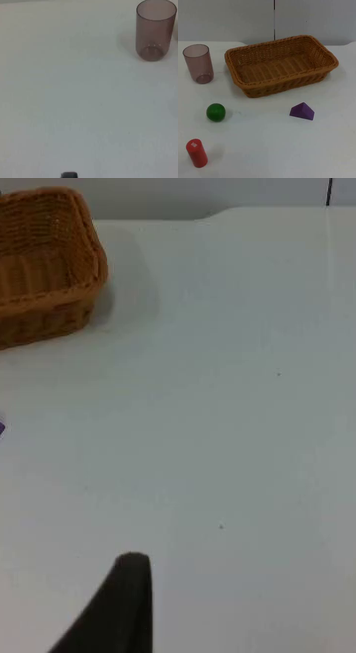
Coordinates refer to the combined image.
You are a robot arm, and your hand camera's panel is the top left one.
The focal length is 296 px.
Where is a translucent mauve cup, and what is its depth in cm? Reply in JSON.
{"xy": [156, 28], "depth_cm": 51.5}
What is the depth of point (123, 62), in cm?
58.5
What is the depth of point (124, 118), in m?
0.492
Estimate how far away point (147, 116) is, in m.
0.492
